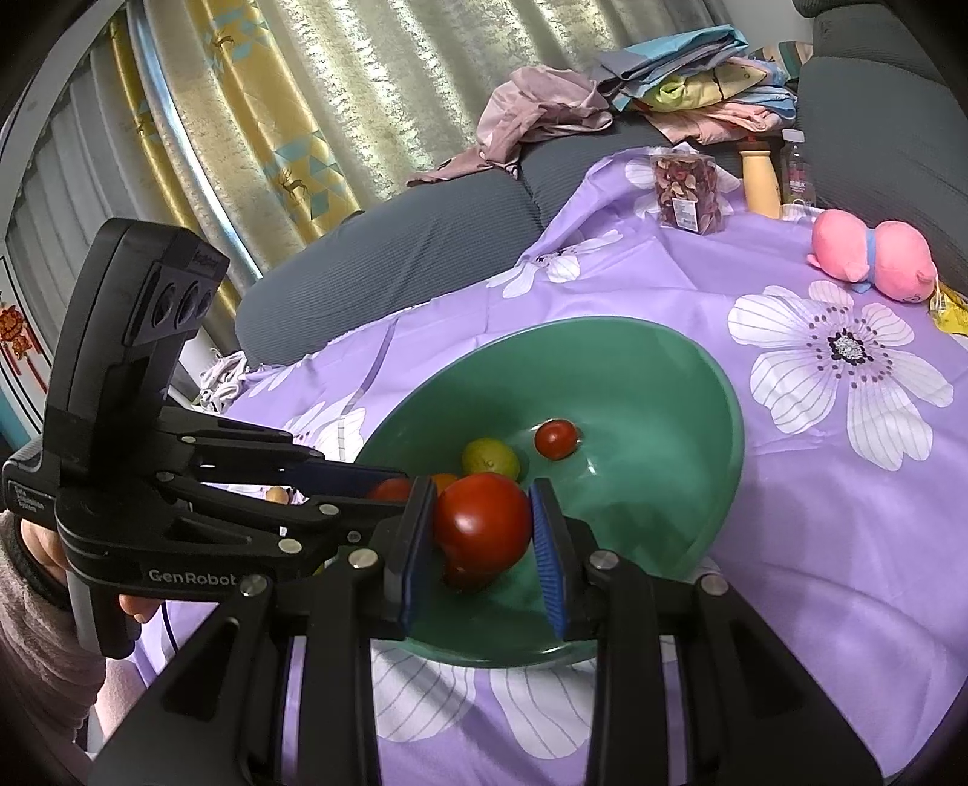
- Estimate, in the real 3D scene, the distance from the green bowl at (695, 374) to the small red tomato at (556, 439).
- I'd say 10.3 cm.
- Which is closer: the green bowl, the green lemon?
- The green bowl.
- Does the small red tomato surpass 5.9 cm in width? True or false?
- False.
